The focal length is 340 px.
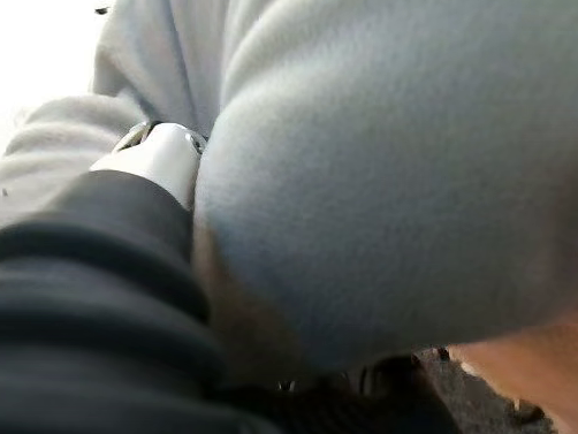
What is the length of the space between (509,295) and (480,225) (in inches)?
0.61

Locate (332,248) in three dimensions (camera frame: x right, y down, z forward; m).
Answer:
(0.008, 0.006, 0.061)

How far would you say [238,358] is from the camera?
6.8 cm

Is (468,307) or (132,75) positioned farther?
(132,75)

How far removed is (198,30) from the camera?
10.4cm

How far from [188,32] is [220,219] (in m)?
0.07

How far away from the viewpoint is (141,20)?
11.0 cm

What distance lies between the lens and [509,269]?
0.197ft

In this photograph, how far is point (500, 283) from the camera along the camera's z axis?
6.1cm

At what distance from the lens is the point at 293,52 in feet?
0.21

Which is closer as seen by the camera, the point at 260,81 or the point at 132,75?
the point at 260,81

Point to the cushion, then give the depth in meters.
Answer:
(428, 153), 0.056 meters

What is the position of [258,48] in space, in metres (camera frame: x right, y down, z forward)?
(-0.006, -0.032, 0.067)

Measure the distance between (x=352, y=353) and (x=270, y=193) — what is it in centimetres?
3.6

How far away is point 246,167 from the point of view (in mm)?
63

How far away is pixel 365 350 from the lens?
0.07m

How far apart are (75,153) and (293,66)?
67 mm
